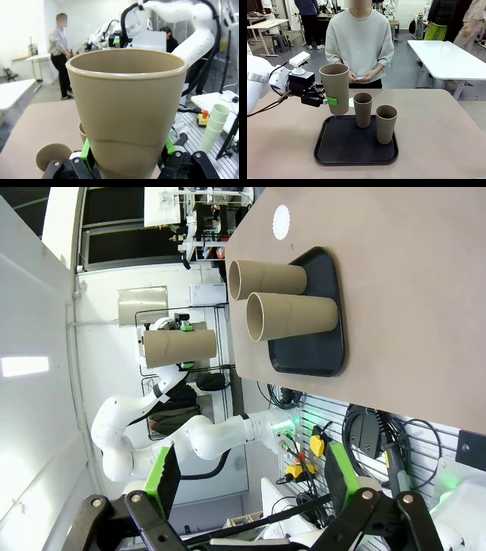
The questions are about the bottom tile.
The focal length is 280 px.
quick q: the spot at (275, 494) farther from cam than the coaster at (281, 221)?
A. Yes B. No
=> A
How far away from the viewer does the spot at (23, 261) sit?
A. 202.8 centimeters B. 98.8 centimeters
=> A
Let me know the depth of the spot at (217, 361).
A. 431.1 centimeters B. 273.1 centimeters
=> A
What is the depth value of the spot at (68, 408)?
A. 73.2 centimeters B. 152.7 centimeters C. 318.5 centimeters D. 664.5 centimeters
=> C
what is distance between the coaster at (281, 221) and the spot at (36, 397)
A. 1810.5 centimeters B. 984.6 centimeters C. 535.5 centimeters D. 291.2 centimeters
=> D
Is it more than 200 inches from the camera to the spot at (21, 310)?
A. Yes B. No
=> B
